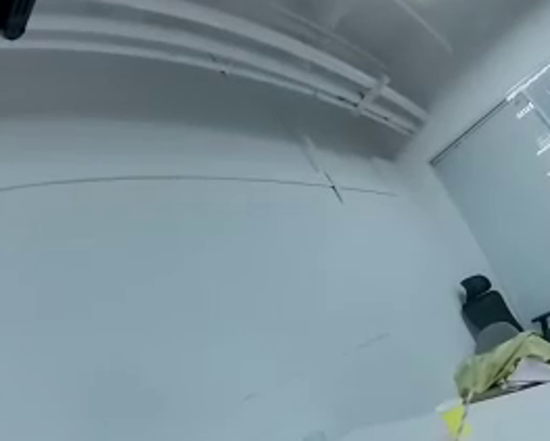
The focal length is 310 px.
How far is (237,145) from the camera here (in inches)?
75.21

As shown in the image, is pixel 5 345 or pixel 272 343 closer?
pixel 5 345

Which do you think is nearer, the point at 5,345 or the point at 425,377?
the point at 5,345

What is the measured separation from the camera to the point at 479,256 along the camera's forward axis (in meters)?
2.46

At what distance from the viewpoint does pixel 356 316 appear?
5.015ft

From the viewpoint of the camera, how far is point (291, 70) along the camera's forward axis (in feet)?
6.38

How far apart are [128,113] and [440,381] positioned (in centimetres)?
231.7

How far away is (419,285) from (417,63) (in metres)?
2.18

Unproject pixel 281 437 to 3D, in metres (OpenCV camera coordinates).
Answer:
(0.022, 0.763, 0.938)

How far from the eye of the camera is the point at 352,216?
2.07 metres

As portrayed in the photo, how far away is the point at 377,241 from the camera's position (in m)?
2.07

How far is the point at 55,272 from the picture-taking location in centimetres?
94.8

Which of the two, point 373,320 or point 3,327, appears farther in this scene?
point 373,320

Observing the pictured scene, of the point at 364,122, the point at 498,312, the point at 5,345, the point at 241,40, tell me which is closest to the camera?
the point at 5,345

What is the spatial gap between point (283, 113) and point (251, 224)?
1.25 m

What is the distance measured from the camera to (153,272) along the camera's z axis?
1.13 meters

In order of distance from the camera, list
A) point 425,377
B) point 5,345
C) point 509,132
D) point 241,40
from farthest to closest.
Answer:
point 509,132
point 241,40
point 425,377
point 5,345

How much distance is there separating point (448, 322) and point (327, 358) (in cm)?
124.6

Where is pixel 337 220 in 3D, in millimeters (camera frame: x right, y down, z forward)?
(382, -7, 1956)

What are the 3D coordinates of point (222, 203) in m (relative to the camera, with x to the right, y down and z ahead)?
(-0.248, -0.083, 1.536)

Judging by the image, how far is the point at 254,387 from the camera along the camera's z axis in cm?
102.2

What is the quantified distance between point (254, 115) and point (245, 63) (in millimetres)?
462

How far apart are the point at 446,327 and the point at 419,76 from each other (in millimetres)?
2337
